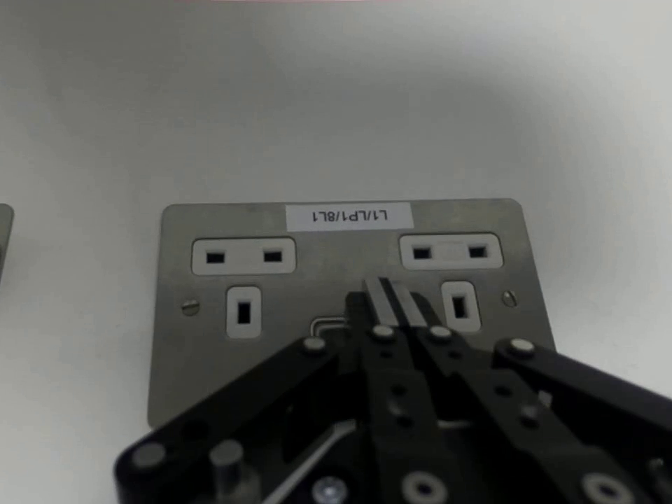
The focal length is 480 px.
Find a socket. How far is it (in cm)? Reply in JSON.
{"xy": [325, 288], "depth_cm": 18.3}
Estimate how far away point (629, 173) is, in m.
0.20
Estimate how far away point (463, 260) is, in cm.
18.8
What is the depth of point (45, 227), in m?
0.19
